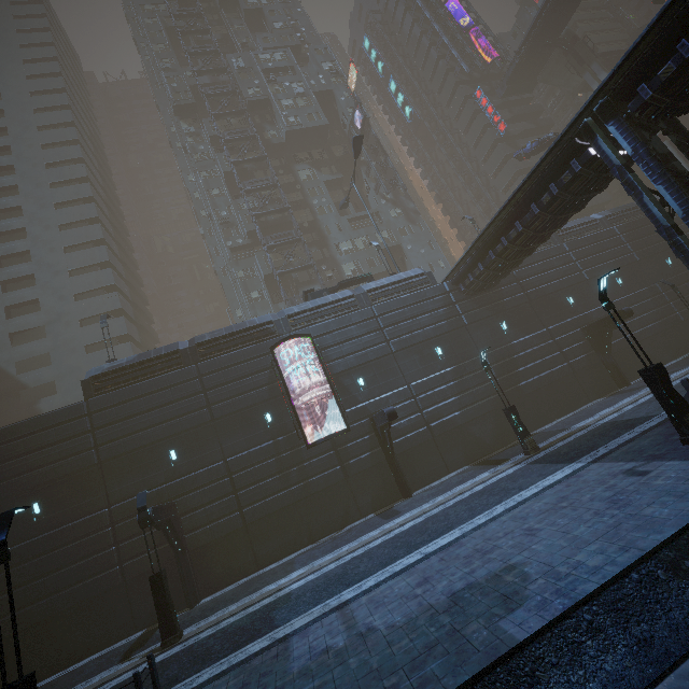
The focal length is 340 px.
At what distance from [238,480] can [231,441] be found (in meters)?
2.17

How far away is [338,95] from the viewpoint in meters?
47.2

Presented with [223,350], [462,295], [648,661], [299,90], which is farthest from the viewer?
[299,90]

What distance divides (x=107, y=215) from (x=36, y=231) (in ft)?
25.7

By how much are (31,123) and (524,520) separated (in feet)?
204

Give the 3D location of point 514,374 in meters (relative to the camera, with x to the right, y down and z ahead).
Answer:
(11.77, 2.05, 23.91)

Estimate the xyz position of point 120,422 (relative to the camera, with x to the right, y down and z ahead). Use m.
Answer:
(-12.54, 4.36, 19.25)

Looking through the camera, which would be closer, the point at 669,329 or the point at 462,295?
the point at 462,295

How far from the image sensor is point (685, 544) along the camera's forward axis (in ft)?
21.9

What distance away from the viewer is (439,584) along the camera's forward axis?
873 centimetres

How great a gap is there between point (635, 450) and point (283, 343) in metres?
17.7

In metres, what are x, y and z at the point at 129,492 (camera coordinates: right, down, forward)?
(-11.41, 7.86, 18.30)

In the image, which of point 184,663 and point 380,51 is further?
point 380,51

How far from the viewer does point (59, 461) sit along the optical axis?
18297mm

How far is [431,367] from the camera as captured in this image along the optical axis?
2338 centimetres

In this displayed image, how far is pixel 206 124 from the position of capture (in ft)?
144

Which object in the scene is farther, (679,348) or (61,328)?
(61,328)

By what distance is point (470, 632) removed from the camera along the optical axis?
6.49 metres

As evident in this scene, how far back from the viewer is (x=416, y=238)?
146 feet

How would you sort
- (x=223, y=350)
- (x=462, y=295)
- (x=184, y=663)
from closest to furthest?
1. (x=184, y=663)
2. (x=223, y=350)
3. (x=462, y=295)

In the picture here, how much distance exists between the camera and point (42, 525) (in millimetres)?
17250

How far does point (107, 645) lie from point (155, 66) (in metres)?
68.9

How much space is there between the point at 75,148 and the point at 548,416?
57.1m
